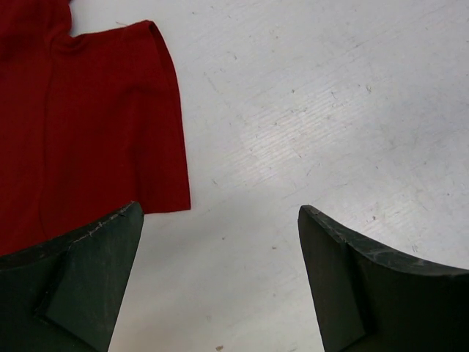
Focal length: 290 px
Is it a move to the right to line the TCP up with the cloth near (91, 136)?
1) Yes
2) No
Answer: 2) No
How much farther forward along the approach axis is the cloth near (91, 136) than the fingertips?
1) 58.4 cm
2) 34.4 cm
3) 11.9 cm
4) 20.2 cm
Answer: 3) 11.9 cm
